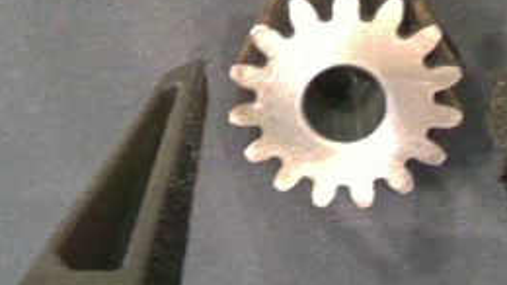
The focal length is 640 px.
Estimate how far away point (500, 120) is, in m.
0.117
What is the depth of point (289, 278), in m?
0.159
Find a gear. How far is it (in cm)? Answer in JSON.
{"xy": [348, 106], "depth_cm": 12.6}
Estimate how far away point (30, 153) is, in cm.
14.8
